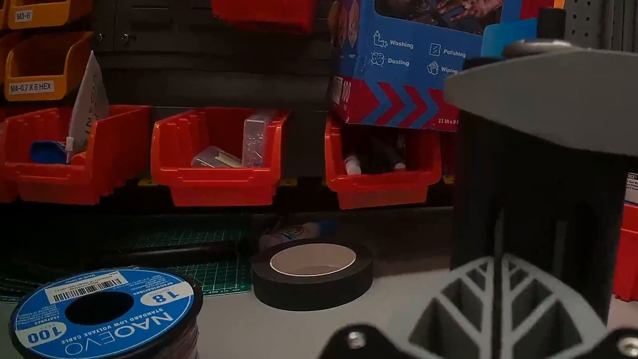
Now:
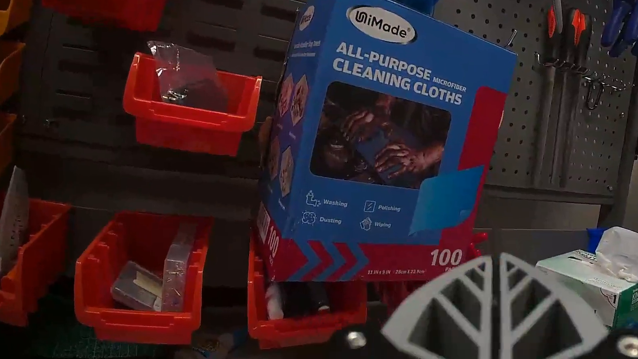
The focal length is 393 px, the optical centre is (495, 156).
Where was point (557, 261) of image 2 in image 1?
hidden
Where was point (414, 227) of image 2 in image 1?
hidden
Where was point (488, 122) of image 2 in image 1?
out of view
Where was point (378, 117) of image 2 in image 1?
out of view
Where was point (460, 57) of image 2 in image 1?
out of view
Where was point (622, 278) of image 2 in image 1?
out of view
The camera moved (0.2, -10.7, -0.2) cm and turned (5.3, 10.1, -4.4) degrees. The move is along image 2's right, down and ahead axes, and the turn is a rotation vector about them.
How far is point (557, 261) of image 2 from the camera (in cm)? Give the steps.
Match in image 1: hidden, so can't triangulate
Depth by eye ≈ 52.1 cm
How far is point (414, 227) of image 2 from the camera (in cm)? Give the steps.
Match in image 1: hidden, so can't triangulate
Depth by eye ≈ 35.6 cm
